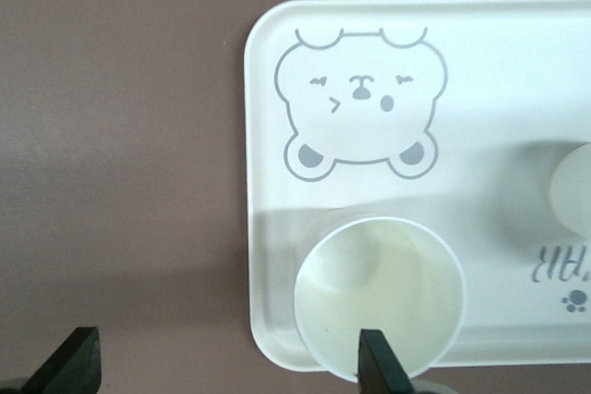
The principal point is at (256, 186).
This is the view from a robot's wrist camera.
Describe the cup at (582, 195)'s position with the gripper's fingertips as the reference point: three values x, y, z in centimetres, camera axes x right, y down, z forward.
19.3, -5.7, 8.0
